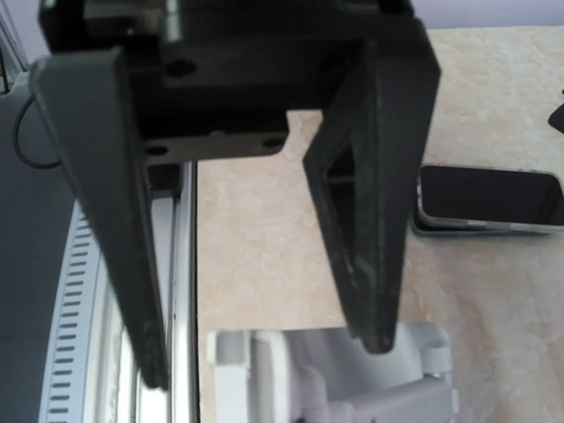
- How far away from the viewer does the spot at (389, 42) sit?
[A] 10.4 centimeters [B] 29.2 centimeters [C] 17.4 centimeters [D] 6.2 centimeters
- A
- By what amount is the spot at (14, 70) deeper than the spot at (350, 97)?
[A] 49.4 centimeters [B] 98.6 centimeters [C] 69.8 centimeters [D] 35.0 centimeters
- A
- What's the z-distance of the spot at (352, 237) from the camera?
[A] 5.0 centimeters [B] 13.4 centimeters [C] 8.1 centimeters
- B
- Which one is less deep in the scene, the spot at (261, 279) or the spot at (40, 75)?
[A] the spot at (261, 279) [B] the spot at (40, 75)
- B
